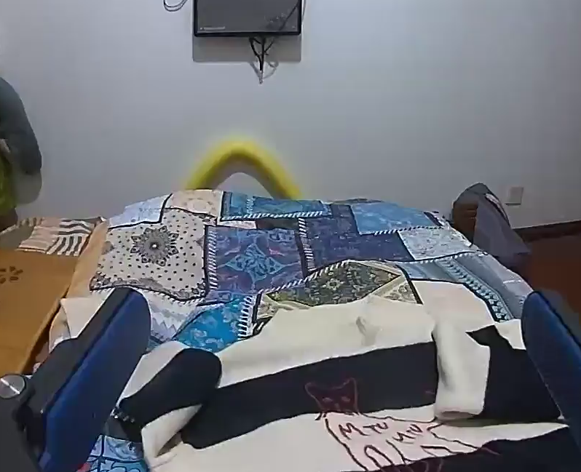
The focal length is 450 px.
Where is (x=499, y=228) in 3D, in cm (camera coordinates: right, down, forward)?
(85.4, -1.3, 169.9)

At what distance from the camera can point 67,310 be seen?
0.652m

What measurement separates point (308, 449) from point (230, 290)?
439 mm

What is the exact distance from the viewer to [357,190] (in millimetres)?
1874

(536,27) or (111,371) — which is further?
(536,27)

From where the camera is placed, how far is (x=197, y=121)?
5.546ft

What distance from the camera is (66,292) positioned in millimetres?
818

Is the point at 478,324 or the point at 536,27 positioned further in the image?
the point at 536,27

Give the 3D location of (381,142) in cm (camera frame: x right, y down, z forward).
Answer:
(37.8, -38.4, 180.1)

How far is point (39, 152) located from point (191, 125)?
672mm

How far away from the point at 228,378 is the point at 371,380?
0.166m

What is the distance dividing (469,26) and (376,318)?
62.36 inches

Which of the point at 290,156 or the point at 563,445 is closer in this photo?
the point at 563,445

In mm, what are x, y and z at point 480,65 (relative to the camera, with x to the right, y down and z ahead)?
(820, -721, 1703)

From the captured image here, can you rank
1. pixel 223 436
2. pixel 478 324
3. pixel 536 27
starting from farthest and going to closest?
pixel 536 27
pixel 478 324
pixel 223 436

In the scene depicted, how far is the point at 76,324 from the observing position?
0.641m

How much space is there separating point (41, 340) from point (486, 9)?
1940 mm

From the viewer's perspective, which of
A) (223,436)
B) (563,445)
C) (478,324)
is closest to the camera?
(563,445)

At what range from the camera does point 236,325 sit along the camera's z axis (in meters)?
0.632

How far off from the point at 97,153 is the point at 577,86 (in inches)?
88.53

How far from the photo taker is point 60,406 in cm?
7.5

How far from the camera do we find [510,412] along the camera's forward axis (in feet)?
1.304

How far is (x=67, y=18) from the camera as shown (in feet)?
4.804
